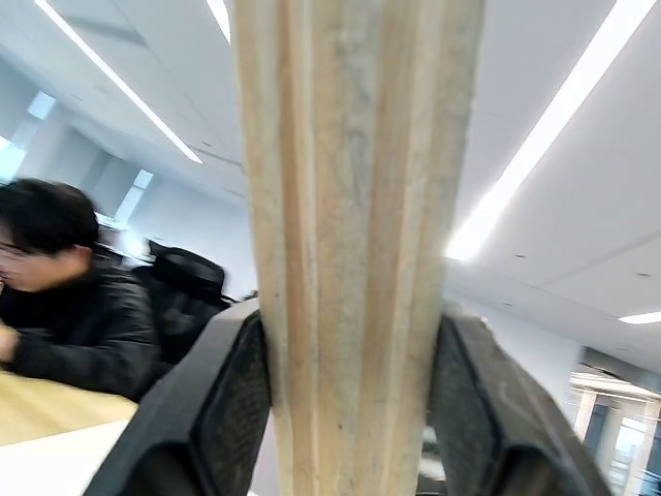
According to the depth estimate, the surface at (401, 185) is 65 millimeters from the camera.
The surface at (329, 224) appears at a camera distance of 67 millimeters.
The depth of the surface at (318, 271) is 70 millimeters.
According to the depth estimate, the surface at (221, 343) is 68 millimeters from the camera.
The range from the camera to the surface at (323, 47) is 57 millimeters.
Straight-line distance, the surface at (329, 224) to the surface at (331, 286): 14 millimeters.
